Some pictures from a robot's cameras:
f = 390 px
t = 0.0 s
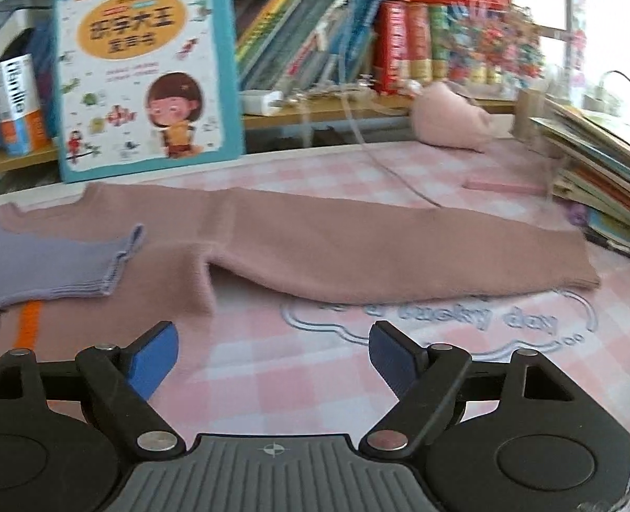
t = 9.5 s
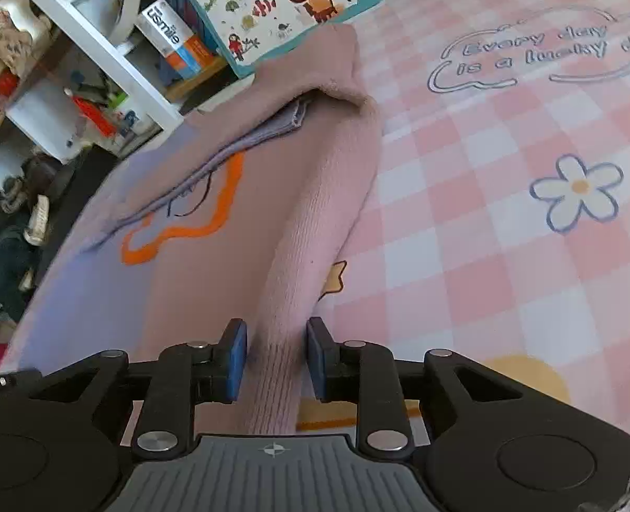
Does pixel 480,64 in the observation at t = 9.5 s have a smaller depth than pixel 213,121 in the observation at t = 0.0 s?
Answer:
Yes.
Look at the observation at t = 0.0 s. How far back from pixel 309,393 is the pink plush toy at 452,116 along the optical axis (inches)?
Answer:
Around 10 in.
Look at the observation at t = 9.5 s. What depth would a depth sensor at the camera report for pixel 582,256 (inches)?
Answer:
Around 5 in.
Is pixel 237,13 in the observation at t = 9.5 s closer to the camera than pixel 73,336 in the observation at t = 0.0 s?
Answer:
No.
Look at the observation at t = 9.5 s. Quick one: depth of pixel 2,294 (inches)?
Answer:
Around 23 in.
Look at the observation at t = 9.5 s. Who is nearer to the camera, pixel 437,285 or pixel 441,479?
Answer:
Pixel 441,479.
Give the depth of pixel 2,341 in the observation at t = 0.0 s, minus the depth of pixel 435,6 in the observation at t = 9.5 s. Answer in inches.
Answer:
-5 in.
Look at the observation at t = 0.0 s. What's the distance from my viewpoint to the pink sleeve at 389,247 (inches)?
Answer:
Around 11 in.
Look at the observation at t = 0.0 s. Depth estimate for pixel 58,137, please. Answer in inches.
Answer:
Around 16 in.
